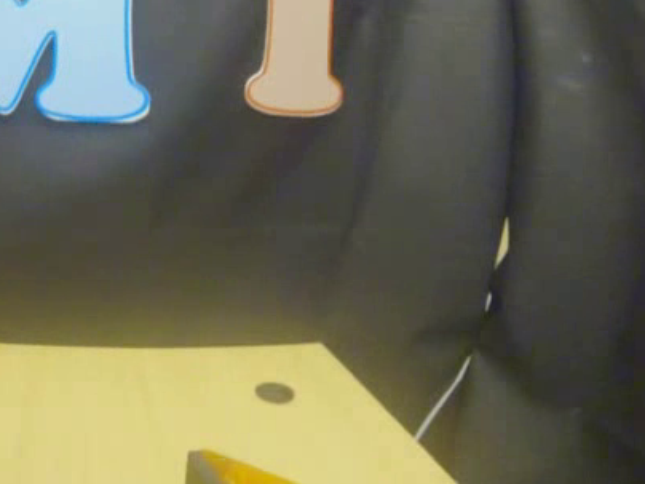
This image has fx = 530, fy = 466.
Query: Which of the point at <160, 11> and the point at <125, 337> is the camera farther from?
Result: The point at <125, 337>.
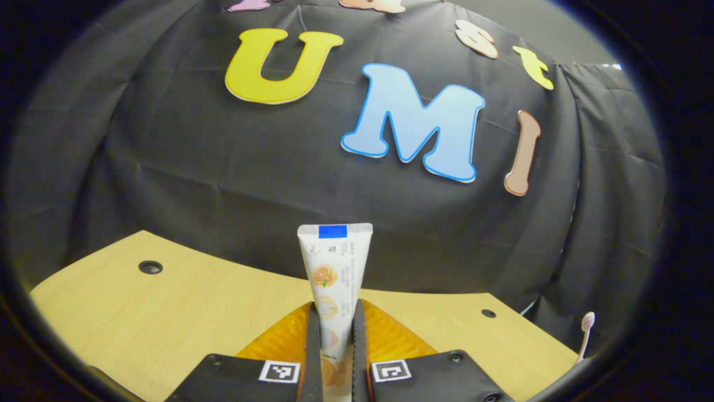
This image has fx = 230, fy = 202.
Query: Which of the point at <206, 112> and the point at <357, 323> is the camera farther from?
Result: The point at <206, 112>.
